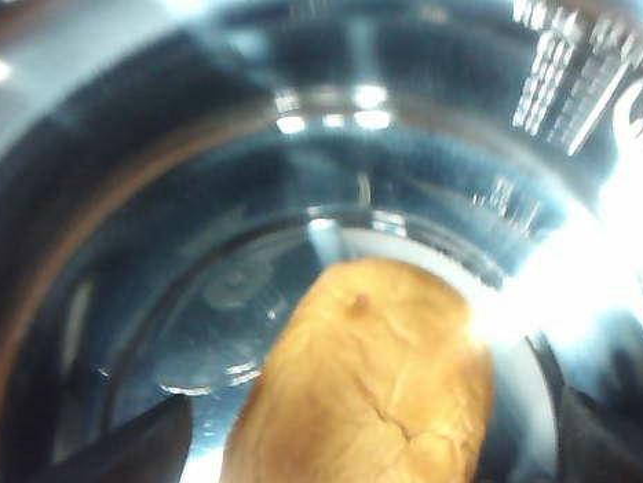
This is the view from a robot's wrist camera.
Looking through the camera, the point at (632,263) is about 5.8 inches away.
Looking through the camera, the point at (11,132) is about 5.9 inches away.
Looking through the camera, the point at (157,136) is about 6.7 inches away.
